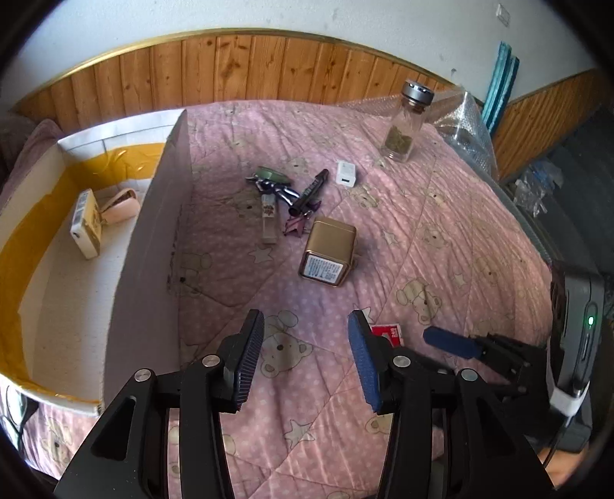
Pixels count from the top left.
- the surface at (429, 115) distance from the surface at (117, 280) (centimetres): 97.8
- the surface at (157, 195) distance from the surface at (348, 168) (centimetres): 30.2
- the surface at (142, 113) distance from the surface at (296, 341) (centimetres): 70.3
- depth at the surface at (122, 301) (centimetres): 8.8
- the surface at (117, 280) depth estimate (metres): 0.086
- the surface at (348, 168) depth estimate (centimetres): 36.7
